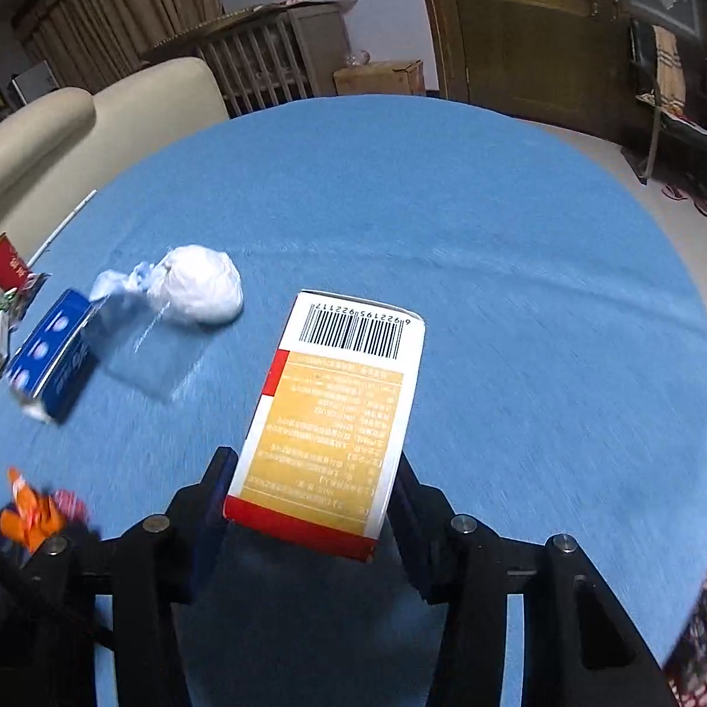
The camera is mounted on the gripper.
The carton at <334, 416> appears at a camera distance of 9.4 cm.
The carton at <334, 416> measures 4.1 cm across.
